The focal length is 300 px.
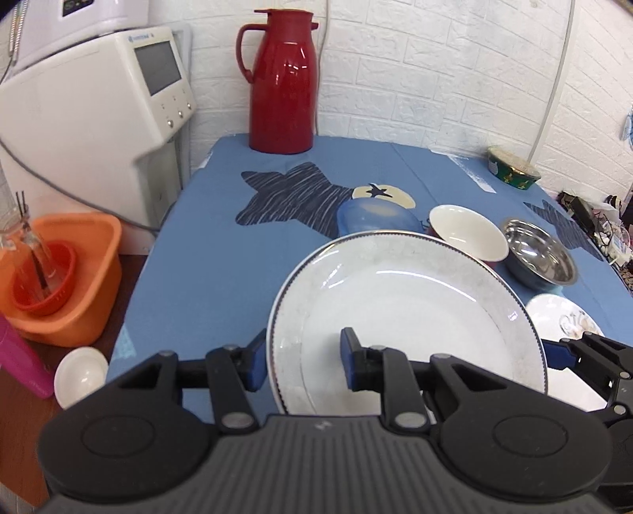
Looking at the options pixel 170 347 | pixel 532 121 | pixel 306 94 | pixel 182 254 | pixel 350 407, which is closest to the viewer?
pixel 350 407

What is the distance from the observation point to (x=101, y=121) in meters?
0.333

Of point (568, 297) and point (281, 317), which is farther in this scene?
point (568, 297)

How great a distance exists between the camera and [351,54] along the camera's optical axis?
523mm

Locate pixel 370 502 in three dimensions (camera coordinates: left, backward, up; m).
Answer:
(-0.007, -0.037, -0.040)

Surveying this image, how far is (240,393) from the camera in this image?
7.1cm

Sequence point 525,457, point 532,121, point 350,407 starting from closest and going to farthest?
point 525,457 < point 350,407 < point 532,121

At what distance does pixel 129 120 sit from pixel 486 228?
1.819 ft

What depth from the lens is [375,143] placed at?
654mm

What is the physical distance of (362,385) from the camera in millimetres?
100

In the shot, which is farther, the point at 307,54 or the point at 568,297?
the point at 307,54

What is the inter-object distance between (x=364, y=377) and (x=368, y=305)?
0.083 metres

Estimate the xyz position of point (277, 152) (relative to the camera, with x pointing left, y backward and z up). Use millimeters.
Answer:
(96, -545, 217)

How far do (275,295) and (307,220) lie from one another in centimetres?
13.5

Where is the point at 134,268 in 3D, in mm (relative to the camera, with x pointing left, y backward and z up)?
(395, -513, -10)

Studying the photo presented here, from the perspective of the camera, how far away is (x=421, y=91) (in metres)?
0.591

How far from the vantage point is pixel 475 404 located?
6.1 cm

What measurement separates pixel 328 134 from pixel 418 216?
0.349 m

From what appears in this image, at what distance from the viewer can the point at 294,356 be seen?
0.478ft

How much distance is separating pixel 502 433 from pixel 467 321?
5.69 inches

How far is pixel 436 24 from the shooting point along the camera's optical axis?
0.468 metres

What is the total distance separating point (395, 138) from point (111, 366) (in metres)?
0.721

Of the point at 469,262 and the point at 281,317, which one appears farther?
the point at 469,262
